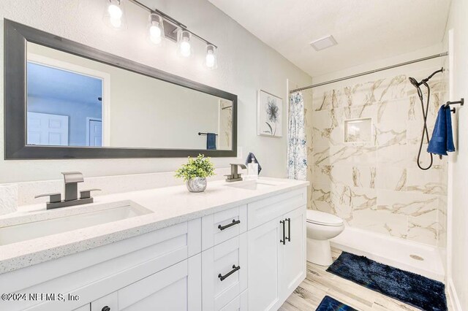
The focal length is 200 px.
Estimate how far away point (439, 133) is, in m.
1.509
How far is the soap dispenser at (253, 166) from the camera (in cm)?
198.6
